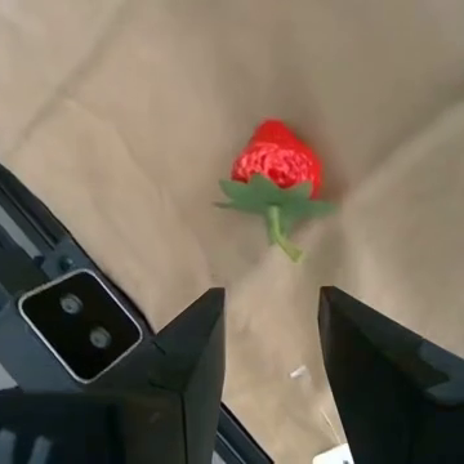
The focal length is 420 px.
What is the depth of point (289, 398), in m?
0.190
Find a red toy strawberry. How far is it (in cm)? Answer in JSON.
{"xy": [273, 187], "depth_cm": 14.7}
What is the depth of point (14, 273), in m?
0.175
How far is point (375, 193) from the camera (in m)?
0.165
